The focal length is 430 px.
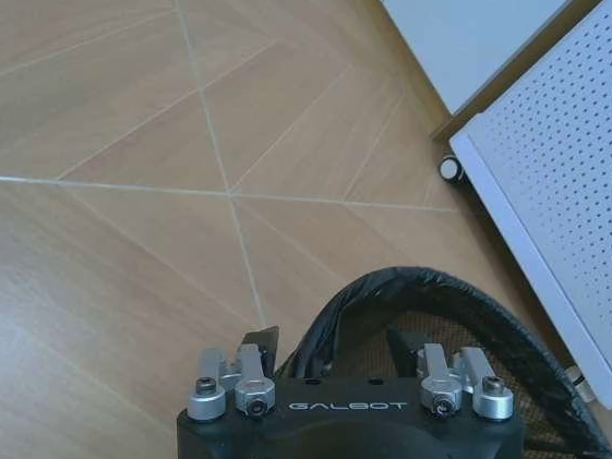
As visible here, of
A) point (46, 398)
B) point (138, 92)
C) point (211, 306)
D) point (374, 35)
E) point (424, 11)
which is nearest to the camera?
point (46, 398)

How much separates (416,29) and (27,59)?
847 mm

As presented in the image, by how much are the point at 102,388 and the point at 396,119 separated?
0.799 meters

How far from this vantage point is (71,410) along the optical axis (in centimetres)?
37.2

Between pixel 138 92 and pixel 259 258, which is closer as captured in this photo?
pixel 259 258

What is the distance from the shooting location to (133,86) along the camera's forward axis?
619mm

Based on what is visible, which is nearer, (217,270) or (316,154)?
(217,270)

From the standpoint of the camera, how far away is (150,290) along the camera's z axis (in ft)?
1.531

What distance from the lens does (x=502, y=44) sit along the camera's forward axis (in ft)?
2.898

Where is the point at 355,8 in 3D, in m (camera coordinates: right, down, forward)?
(0.131, -0.592, 1.157)

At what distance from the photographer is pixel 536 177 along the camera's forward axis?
2.698 ft

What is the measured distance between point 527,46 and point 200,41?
2.068ft

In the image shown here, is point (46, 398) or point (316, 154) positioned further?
point (316, 154)

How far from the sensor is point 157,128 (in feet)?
1.954

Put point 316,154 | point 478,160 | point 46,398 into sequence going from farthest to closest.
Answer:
point 478,160 → point 316,154 → point 46,398

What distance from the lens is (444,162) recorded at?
37.24 inches

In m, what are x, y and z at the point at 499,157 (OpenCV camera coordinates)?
(0.394, -0.147, 0.873)

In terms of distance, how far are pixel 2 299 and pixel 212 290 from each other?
7.91 inches

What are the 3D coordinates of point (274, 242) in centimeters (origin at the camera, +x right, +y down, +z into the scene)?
(-4.3, 1.8, 59.0)

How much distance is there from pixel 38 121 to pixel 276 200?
0.310m

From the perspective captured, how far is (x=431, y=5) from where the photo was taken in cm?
101.6

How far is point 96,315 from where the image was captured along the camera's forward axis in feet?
1.390

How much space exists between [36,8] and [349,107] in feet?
1.783
